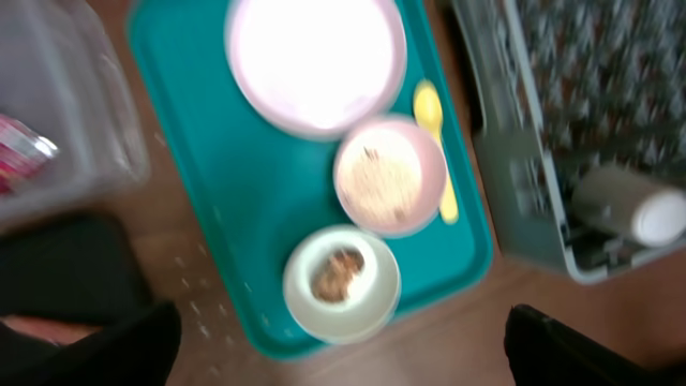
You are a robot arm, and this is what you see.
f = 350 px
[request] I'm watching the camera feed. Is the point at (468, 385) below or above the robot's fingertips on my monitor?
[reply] The point at (468, 385) appears below the robot's fingertips in the shot.
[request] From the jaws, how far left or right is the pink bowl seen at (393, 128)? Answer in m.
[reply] That's 0.053 meters right.
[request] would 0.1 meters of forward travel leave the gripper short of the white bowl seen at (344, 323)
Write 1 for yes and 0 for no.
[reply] 1
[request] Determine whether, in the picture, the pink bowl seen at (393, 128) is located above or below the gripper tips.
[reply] In the picture, the pink bowl seen at (393, 128) is above the gripper tips.
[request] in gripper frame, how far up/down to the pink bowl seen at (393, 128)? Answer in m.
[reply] The gripper should go 0.027 meters down.
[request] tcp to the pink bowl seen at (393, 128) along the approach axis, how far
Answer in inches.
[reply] 11.4 inches along the approach axis.
